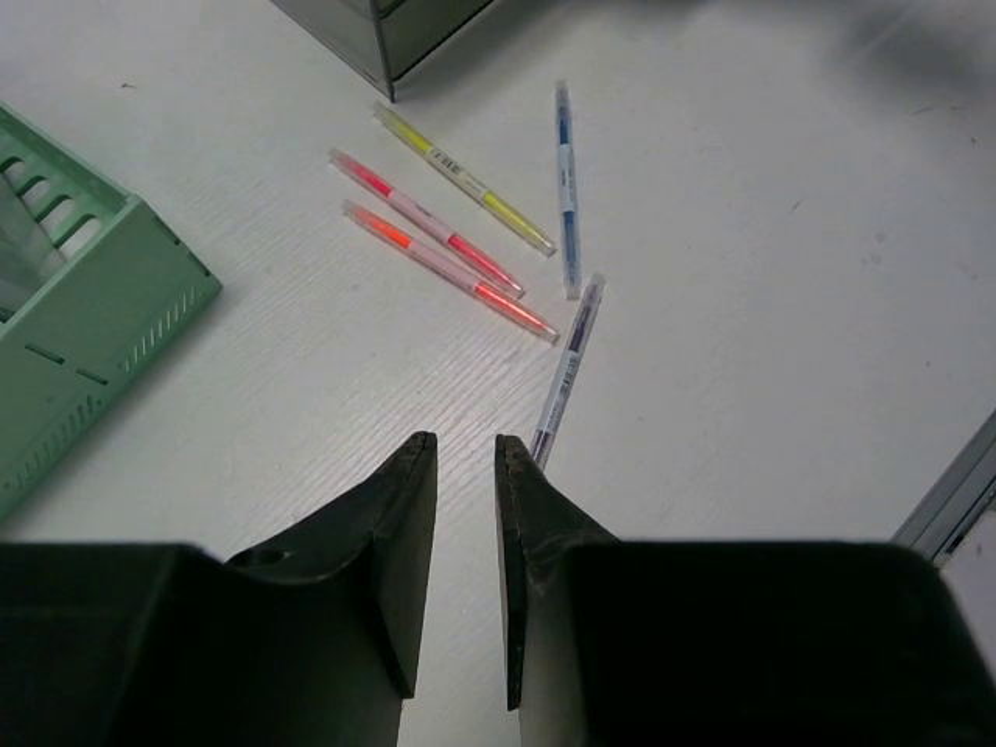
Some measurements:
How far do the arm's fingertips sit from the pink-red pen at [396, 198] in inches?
10.2 in.
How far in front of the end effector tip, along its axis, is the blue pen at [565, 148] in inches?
10.7 in.
